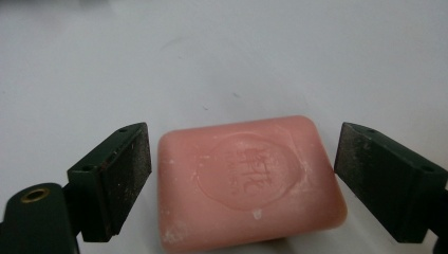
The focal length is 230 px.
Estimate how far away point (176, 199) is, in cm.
9.3
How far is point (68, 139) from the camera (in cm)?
13.8
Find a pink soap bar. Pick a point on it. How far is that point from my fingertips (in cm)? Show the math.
Where the fingertips would meet: at (241, 140), depth ~ 11.2 cm
Pink soap bar: at (249, 191), depth ~ 9.5 cm
Ahead = object depth - fingertip depth = 9.5 - 11.2 = -1.7 cm
Right of the fingertips ~ 0.2 cm
Down from the fingertips ~ 2.0 cm
Straight-line distance = sqrt(ahead**2 + right**2 + down**2) = sqrt((-1.7)**2 + 0.2**2 + 2.0**2) = 2.6 cm
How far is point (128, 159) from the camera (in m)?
0.08
